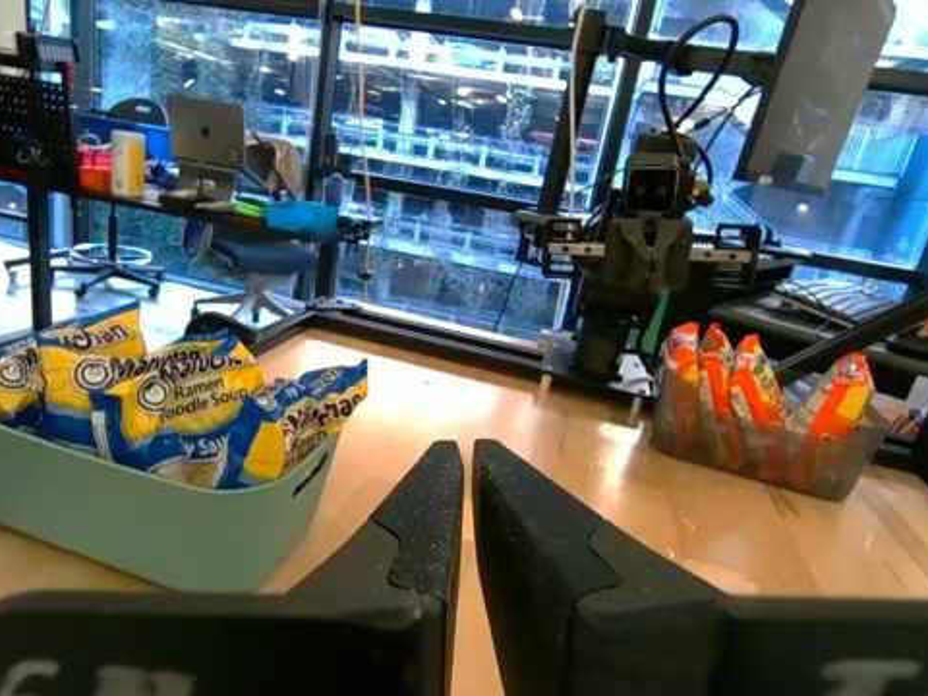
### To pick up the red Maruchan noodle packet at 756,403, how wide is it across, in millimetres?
45 millimetres

